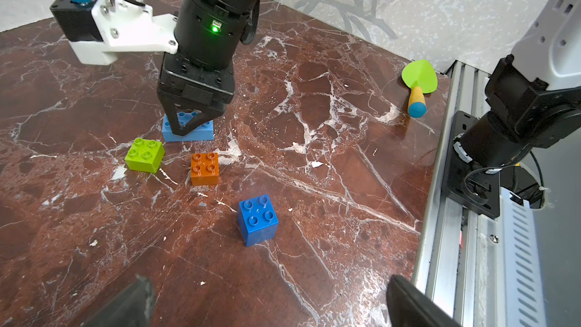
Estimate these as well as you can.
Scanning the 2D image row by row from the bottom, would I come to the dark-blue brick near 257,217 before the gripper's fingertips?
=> no
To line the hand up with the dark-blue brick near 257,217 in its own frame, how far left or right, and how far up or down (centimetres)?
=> left by 1.2 / down by 6.3
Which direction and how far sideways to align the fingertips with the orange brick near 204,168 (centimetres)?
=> left by 7.7
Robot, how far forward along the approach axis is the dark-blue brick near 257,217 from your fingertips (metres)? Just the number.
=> 0.113
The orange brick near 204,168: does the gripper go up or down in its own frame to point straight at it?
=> down
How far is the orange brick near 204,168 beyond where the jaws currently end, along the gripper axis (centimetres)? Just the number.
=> 17.6
